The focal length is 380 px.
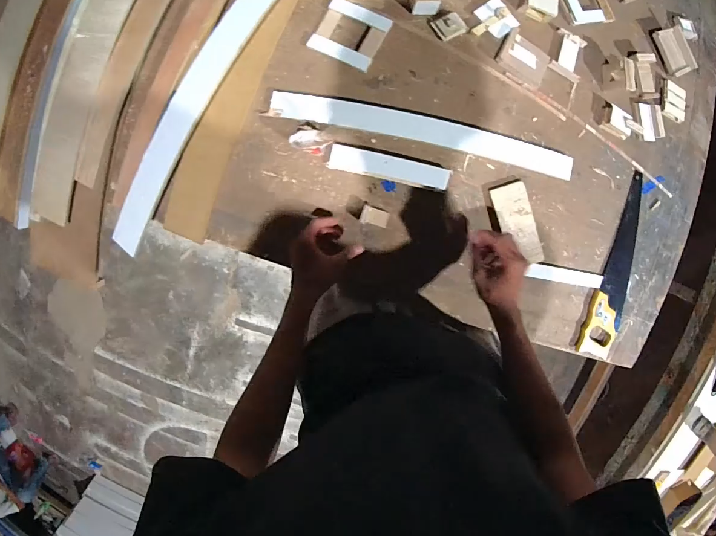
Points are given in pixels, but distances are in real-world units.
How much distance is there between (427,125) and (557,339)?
491 millimetres

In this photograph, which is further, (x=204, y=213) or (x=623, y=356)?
(x=623, y=356)

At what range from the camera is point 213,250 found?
1.342 meters

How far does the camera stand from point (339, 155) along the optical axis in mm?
597

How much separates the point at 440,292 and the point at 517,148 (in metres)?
0.291

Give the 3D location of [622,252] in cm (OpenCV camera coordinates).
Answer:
(54.0, -2.7, 62.9)

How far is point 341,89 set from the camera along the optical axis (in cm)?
57.8

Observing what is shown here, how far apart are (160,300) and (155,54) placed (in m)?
1.099

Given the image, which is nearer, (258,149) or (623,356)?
(258,149)

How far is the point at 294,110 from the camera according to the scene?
1.890 ft

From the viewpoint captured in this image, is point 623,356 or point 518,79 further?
point 623,356

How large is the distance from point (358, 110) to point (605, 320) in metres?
0.637

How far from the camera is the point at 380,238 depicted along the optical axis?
63.0cm

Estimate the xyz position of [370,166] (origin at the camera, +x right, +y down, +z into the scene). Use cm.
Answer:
(2.0, -16.7, 60.4)

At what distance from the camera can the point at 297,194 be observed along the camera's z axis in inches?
24.39

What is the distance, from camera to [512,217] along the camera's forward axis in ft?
1.998

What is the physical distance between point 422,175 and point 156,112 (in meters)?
0.474

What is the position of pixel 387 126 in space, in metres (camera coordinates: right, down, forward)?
(0.048, -0.236, 0.593)

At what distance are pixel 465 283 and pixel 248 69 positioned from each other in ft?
1.761

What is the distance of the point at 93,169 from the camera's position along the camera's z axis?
1.758ft

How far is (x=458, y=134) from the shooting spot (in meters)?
0.593
